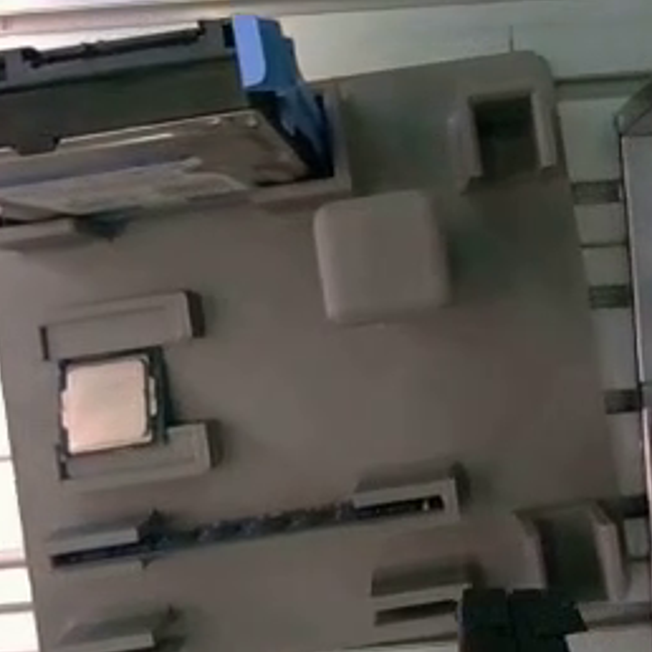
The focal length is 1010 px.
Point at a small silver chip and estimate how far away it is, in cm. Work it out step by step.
Location: (107, 395)
Edge pixels: (62, 410), (157, 399)
Apparent size = sqrt((157 - 62)**2 + (410 - 399)**2) = 96 px
Actual size ~ 3.4 cm
Depth = focal length * actual size / apparent size = 1010 * 3.4 / 96 = 35.8 cm
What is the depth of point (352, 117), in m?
0.37
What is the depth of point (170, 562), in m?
0.36
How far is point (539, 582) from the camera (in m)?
0.33
